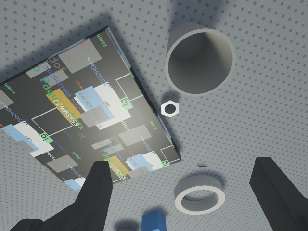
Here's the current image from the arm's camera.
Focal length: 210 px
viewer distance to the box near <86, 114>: 29.5 centimeters
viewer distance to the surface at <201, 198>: 45.8 centimeters
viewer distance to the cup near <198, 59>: 25.9 centimeters
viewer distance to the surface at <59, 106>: 28.6 centimeters
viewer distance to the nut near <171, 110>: 31.3 centimeters
